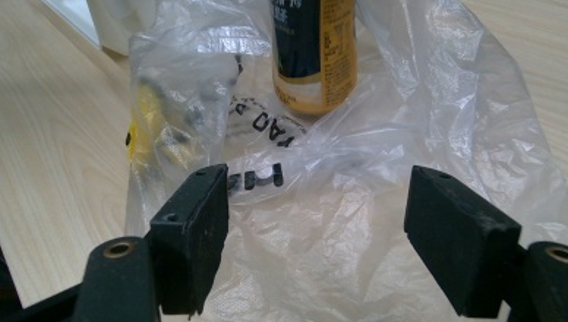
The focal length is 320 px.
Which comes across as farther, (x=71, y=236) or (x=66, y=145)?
(x=66, y=145)

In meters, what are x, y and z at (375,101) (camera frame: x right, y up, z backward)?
(0.065, 0.042, -0.226)

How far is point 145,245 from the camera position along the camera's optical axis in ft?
0.22

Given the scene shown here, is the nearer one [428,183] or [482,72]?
[428,183]

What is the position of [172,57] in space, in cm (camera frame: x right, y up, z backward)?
(-7.1, 6.5, -20.2)

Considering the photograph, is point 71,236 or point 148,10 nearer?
point 71,236

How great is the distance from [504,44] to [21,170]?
1.375 ft

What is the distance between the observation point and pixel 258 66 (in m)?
0.28

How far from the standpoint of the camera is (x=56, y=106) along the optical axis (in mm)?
303

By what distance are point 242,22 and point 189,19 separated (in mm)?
37

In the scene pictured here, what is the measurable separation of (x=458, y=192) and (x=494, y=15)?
1.023 feet

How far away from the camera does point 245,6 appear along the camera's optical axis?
0.21 m

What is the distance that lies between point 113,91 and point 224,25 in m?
0.16

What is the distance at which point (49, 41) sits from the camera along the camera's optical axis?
0.38m

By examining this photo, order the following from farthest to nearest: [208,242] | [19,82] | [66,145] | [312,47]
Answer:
[19,82], [66,145], [312,47], [208,242]

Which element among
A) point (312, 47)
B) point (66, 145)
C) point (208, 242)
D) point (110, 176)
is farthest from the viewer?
point (66, 145)

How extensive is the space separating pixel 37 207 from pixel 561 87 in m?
0.40

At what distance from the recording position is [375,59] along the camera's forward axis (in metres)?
0.25

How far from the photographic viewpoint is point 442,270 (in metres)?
0.08

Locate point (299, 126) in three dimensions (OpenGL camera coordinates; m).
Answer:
(0.011, 0.024, -0.221)

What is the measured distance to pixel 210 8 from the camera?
0.701 ft

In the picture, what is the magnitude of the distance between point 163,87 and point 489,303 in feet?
0.64

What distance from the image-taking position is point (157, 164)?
0.20 m
